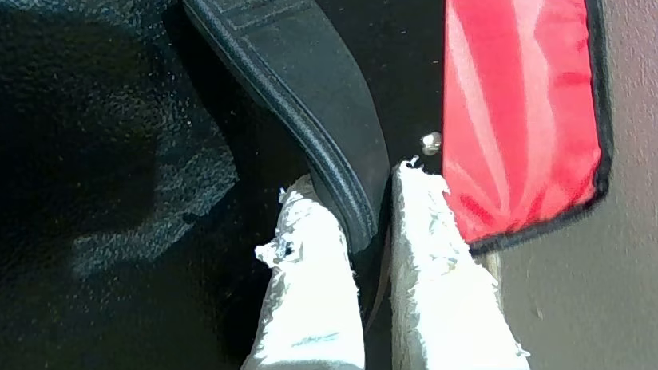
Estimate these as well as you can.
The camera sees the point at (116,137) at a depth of 5.3 inches.
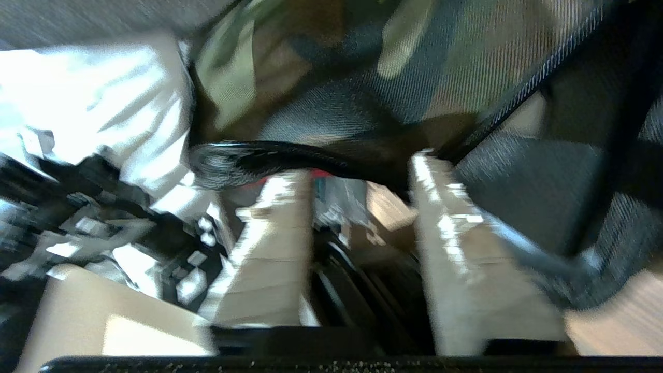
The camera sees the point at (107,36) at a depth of 21.7 inches.
